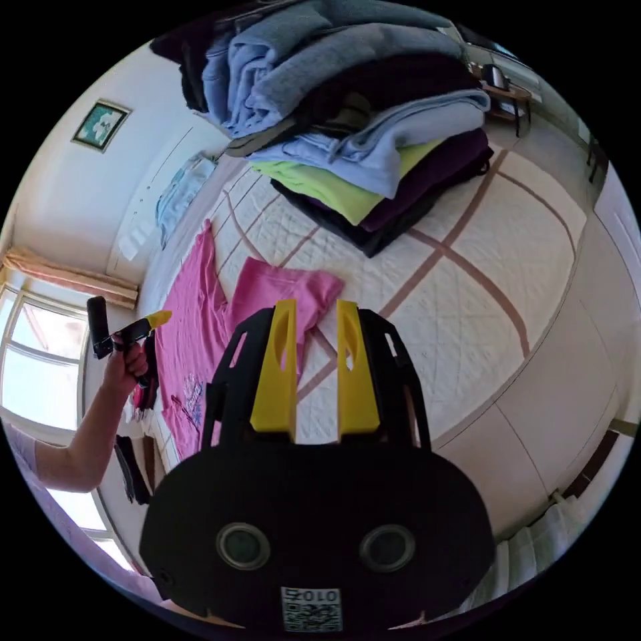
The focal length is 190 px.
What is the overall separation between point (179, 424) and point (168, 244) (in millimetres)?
1326

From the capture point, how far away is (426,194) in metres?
0.17

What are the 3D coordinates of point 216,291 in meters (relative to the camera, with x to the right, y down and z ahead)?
(-0.250, -0.088, 0.406)

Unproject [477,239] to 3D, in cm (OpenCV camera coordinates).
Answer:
(18.1, -10.2, 15.5)

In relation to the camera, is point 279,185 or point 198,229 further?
point 198,229

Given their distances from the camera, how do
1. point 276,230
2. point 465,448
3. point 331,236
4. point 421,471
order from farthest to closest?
point 276,230, point 331,236, point 465,448, point 421,471

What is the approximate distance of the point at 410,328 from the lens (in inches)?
7.34

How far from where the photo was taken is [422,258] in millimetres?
189

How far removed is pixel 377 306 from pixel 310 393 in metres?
0.14

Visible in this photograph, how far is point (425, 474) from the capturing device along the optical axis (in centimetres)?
4.1

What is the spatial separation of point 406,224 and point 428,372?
172 millimetres

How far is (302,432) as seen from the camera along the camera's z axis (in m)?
0.24

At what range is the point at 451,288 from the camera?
16.8 centimetres

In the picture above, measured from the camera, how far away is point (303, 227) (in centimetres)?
30.3

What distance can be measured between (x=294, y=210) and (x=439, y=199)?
0.26m

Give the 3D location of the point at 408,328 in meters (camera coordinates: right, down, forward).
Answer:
(0.095, 0.000, 0.187)

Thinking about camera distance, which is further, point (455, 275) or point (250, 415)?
point (455, 275)

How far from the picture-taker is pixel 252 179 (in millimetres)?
474

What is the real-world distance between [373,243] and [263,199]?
1.193 feet

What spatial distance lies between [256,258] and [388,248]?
0.26m

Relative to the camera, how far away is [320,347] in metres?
0.24

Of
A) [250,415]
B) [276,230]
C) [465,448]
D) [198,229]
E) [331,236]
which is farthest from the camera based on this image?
[198,229]

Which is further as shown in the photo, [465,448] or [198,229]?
[198,229]
